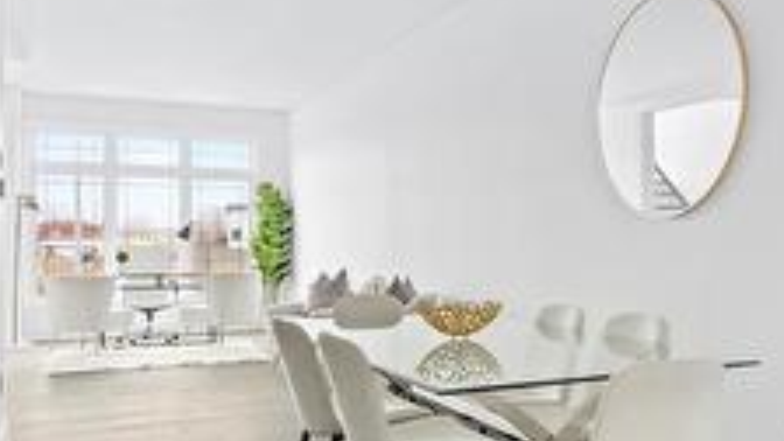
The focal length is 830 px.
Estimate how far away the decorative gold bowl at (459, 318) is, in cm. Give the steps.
Edge pixels: (415, 312), (501, 312)
Physical size ≈ 31.7 cm
Size in the image = 501 − 415 = 86 px
Distance = focal length × physical size ÷ size in the image = 830 × 31.7 ÷ 86 = 305.9 cm
